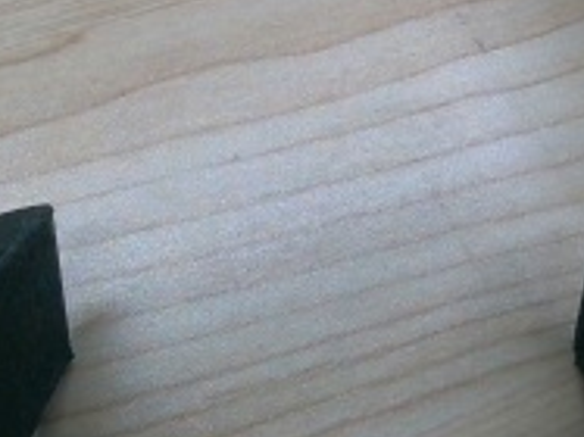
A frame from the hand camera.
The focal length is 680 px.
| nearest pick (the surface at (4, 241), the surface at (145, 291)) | the surface at (4, 241) |
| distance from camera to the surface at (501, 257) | 108 millimetres |
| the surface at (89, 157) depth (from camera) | 115 millimetres |
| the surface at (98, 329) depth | 100 millimetres |
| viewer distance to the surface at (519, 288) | 105 millimetres |
